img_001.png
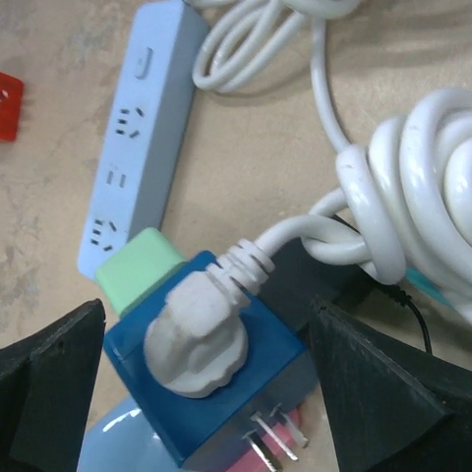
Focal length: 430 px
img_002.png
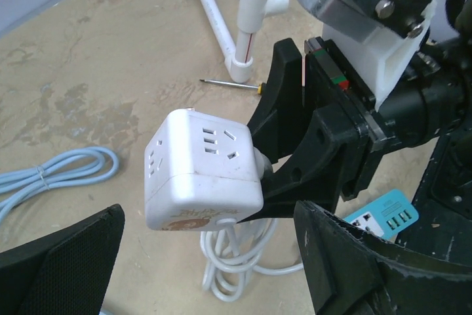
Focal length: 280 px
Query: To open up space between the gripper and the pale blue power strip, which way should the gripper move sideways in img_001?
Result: right
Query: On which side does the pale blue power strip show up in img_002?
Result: right
